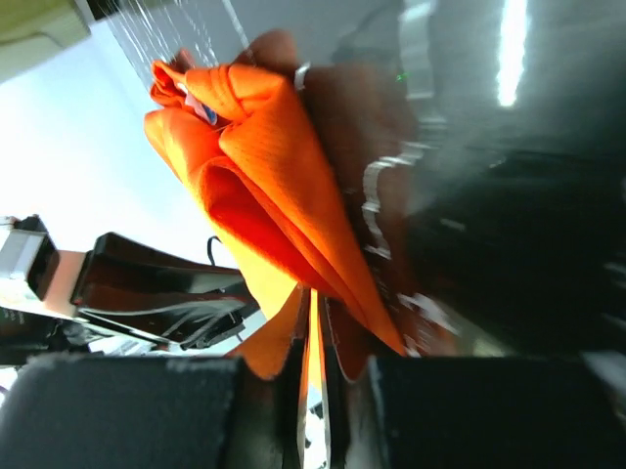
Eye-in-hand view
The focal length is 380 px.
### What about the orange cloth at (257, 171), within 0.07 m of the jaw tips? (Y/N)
Y.

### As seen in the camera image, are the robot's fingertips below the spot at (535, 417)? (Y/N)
N.

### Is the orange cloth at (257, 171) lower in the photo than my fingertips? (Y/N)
N.

